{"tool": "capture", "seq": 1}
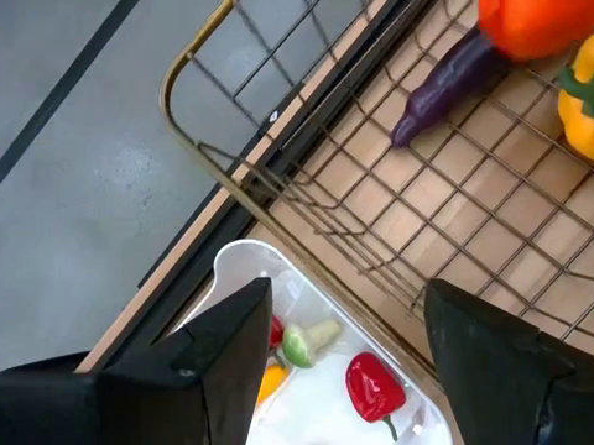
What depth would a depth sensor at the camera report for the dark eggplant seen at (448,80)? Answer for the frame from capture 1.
0.2 meters.
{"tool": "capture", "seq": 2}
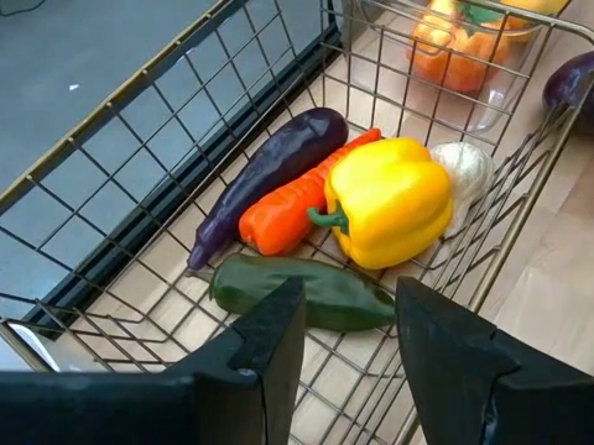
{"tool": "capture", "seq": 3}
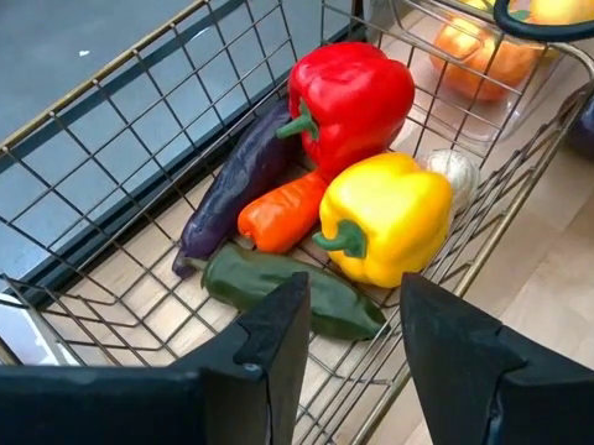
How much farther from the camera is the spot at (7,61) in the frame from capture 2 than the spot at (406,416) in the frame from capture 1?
1.4 meters.
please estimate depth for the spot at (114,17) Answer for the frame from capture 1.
1.3 meters.
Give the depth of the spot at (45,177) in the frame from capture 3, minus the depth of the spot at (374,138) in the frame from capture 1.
1.0 meters.
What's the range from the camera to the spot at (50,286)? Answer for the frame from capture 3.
0.3 meters.
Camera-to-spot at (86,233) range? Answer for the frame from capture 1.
1.3 meters.
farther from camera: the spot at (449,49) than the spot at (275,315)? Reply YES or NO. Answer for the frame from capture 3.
YES.
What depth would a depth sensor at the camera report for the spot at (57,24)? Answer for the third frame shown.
1.6 meters.
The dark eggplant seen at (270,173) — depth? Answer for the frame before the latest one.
0.3 meters.
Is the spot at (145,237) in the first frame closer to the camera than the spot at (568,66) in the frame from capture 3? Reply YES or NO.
NO.
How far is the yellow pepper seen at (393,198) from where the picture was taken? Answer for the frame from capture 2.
0.2 meters.
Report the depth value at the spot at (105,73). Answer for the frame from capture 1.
1.3 meters.
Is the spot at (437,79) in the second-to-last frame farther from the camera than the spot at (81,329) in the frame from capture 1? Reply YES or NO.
NO.
